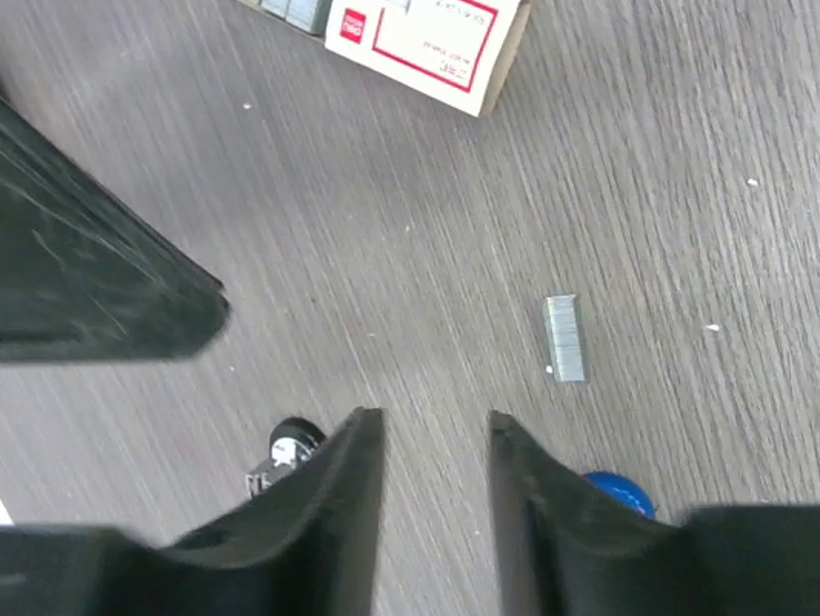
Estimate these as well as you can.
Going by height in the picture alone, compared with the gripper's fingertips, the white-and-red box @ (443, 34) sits higher.
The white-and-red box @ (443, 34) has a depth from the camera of 20.0 cm.
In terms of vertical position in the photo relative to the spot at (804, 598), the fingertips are further up.
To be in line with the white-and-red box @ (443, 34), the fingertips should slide 0.3 cm to the right.
